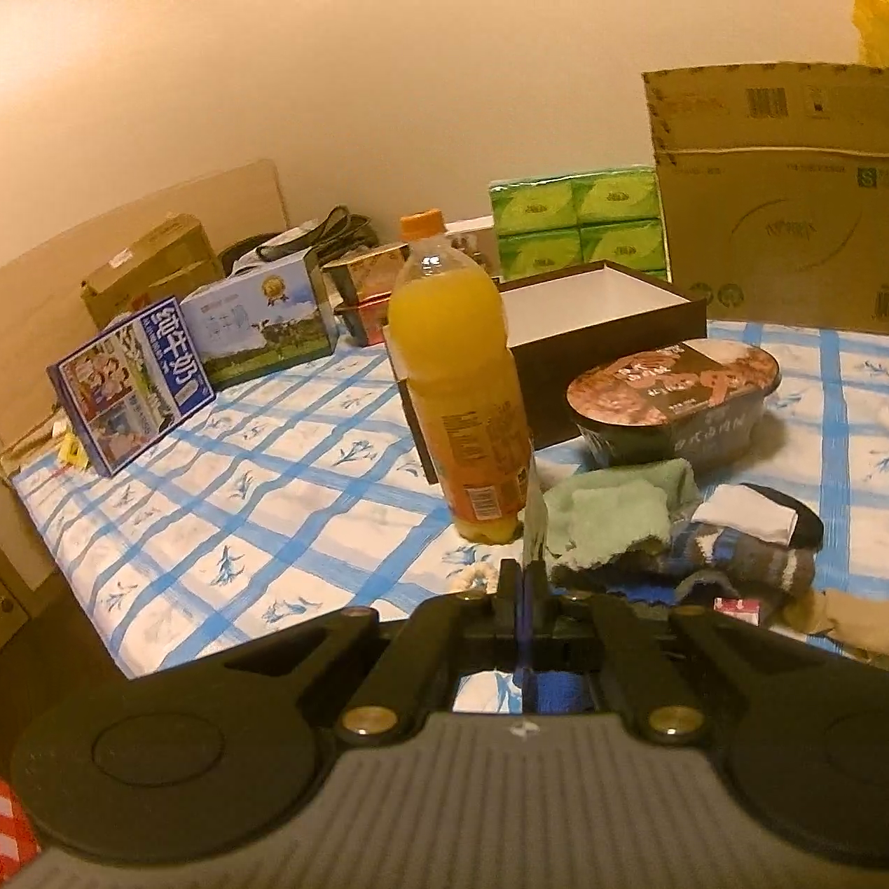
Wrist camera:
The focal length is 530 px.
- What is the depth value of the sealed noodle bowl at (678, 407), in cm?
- The sealed noodle bowl at (678, 407) sits about 41.7 centimetres away.
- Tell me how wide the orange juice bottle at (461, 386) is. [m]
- Something like 0.088 metres.
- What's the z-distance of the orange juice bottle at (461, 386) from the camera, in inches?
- Looks like 14.8 inches.
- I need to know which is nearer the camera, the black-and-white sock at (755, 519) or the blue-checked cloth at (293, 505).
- Going with the black-and-white sock.
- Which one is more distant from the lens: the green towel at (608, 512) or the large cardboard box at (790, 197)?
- The large cardboard box is the more distant one.
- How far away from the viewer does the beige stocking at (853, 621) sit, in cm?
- I'd estimate 28.5 centimetres.
